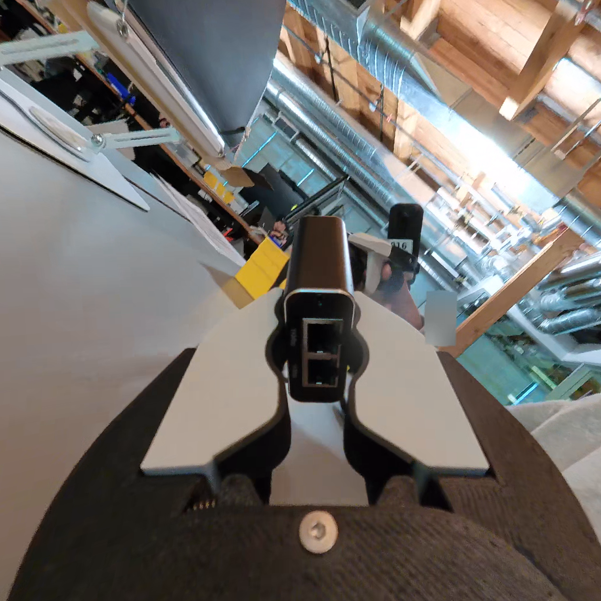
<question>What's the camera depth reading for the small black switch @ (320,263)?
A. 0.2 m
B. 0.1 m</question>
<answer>B.</answer>
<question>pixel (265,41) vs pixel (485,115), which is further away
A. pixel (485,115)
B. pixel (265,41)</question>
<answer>A.</answer>
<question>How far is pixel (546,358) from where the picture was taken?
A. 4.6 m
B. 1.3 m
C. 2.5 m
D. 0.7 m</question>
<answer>A.</answer>
